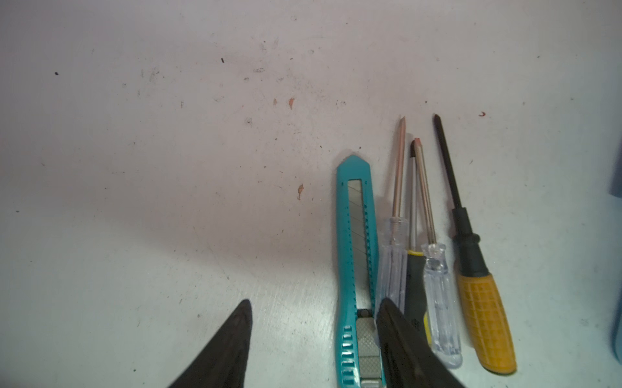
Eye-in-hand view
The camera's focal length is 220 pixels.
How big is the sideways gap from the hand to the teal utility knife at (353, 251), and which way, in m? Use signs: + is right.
0.030

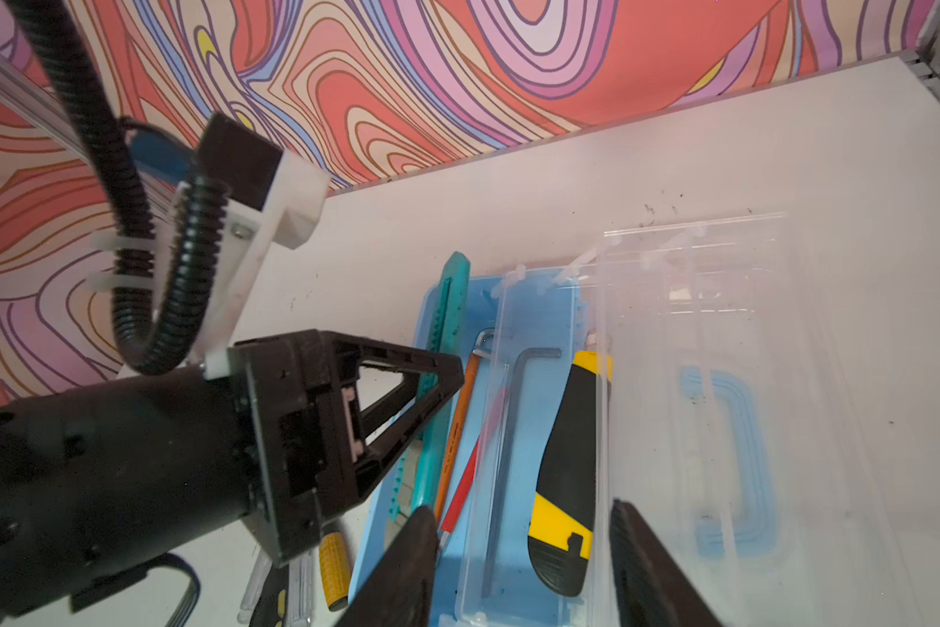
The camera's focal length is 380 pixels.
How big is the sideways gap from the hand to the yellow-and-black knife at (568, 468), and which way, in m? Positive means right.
0.036

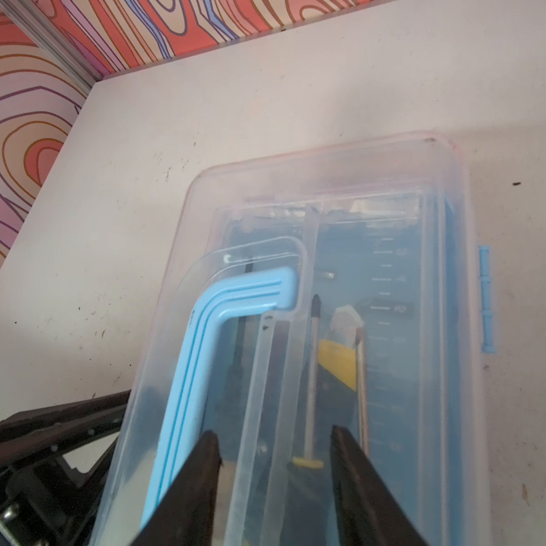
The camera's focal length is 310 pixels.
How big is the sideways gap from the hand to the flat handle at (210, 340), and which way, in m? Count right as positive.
-0.025

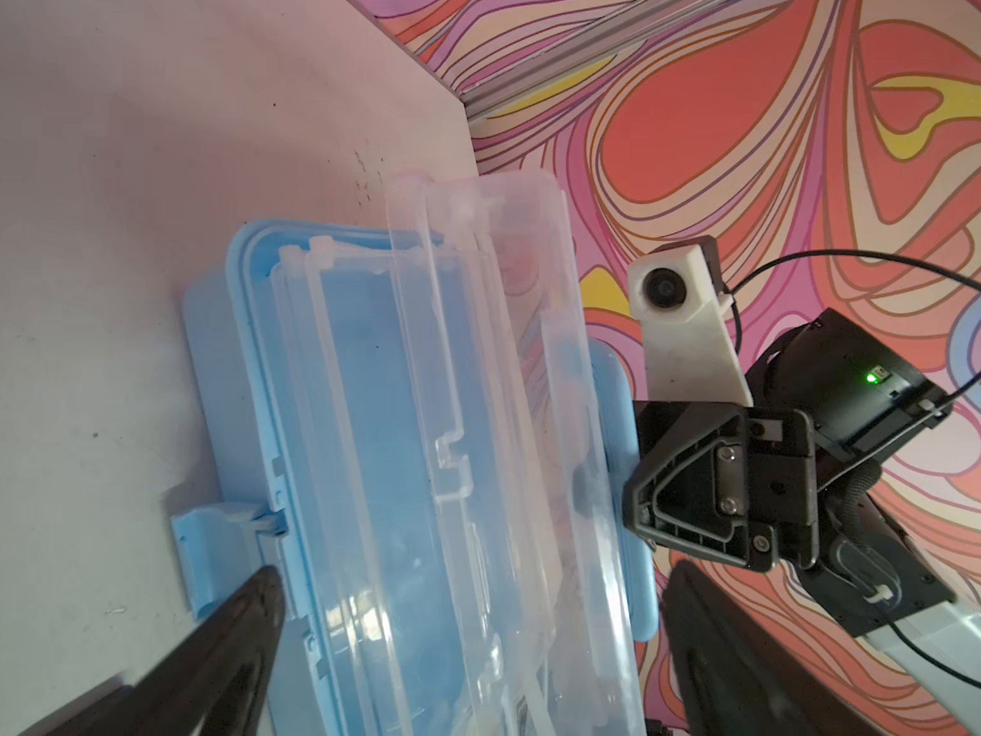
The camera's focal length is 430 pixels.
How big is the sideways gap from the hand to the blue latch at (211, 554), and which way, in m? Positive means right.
-0.110

